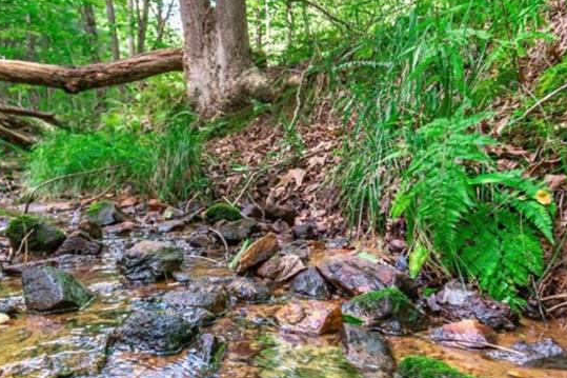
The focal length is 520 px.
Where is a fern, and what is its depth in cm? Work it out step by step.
Position in the image: (472, 207)
Edge pixels: (413, 132), (528, 283)
Size in pixels = √((528 − 413)² + (283 − 132)²) = 190 px
Physical size ≈ 47.1 cm
Depth = focal length × physical size / size in pixels = 520 × 47.1 / 190 = 128.9 cm
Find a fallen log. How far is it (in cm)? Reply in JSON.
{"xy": [15, 68], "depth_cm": 343.3}
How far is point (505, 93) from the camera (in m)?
1.492
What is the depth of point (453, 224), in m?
1.309
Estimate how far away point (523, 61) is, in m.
1.501
